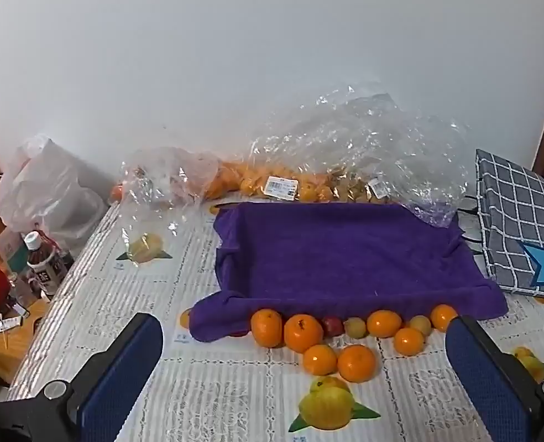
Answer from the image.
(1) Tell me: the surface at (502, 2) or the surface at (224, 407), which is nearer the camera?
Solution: the surface at (224, 407)
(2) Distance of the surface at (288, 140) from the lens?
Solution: 628 mm
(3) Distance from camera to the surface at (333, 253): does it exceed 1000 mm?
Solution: no
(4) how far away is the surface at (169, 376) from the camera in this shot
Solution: 320 mm
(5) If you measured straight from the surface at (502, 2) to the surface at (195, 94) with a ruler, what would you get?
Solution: 654 mm
